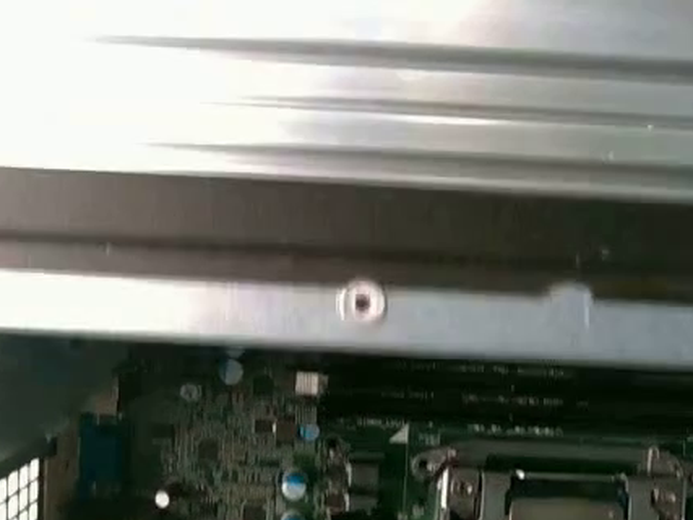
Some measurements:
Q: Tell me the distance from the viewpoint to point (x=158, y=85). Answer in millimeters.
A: 243 mm
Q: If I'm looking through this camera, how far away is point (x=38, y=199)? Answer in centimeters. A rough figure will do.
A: 7 cm
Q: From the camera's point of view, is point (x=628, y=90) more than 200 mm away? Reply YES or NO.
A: YES
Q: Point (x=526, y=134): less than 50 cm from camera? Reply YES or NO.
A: YES
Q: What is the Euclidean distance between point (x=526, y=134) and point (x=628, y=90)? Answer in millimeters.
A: 43 mm
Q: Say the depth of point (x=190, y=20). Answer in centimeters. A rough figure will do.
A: 24 cm
